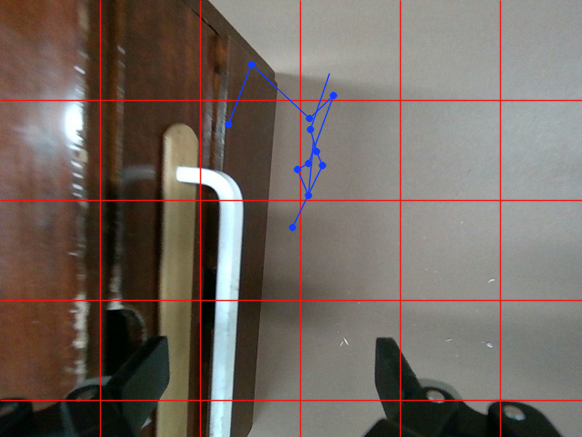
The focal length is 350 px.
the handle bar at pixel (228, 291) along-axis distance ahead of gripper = 0.9 centimeters
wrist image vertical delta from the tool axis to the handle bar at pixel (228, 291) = Up: 2.8 centimeters
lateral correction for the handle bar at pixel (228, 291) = Left
